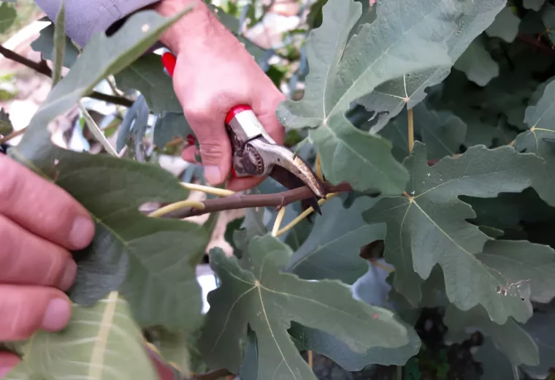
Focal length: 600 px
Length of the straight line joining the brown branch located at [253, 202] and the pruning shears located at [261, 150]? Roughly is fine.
I'd say 7 cm.
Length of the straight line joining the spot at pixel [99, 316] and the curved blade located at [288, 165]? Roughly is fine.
I'd say 20 cm.
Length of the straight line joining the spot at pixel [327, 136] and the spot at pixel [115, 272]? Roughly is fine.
I'd say 17 cm.
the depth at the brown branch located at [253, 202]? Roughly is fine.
Approximately 48 cm.
